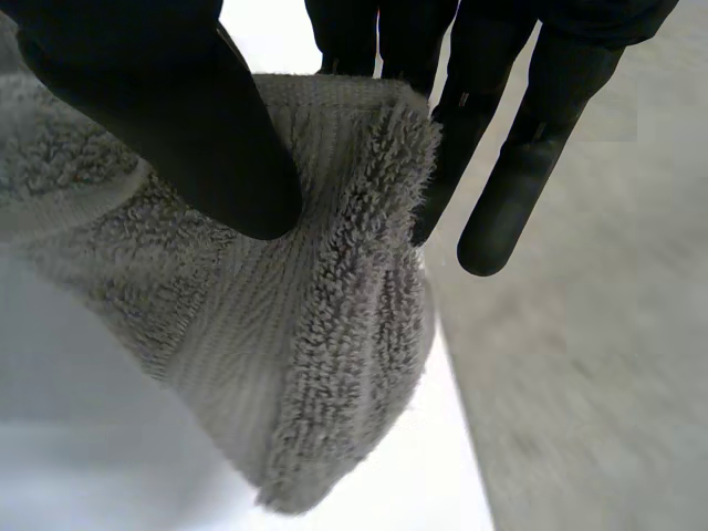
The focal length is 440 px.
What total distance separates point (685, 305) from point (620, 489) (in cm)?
22.2

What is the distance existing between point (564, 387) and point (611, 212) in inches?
9.25

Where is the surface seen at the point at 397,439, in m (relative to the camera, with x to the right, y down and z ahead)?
(0.048, 0.180, 0.440)

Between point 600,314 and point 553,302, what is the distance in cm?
5.7

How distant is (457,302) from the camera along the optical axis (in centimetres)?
66.3

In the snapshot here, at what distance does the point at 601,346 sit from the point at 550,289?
0.095 metres

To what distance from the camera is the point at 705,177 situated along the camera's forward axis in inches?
20.24

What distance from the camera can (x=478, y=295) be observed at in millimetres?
646

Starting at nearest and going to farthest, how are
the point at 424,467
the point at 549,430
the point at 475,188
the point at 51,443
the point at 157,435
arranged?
the point at 51,443 < the point at 157,435 < the point at 424,467 < the point at 549,430 < the point at 475,188

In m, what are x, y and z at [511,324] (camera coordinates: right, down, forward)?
(0.225, 0.088, 0.607)

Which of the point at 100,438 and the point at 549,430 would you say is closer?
the point at 100,438

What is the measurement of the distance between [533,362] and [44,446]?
21.33 inches

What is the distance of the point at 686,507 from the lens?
0.454 meters

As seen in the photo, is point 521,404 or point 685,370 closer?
point 685,370

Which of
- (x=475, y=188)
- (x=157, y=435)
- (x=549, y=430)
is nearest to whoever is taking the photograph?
(x=157, y=435)

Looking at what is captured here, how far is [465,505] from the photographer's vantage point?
1.663ft

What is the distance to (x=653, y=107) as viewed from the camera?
0.566 metres

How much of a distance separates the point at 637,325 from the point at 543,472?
0.214 meters

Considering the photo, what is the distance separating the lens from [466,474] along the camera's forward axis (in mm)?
543

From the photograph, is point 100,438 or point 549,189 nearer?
point 100,438

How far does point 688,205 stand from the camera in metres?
0.517

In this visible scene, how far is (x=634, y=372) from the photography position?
509 mm

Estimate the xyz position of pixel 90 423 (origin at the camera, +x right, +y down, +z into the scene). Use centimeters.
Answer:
(-13.3, 8.2, 22.1)
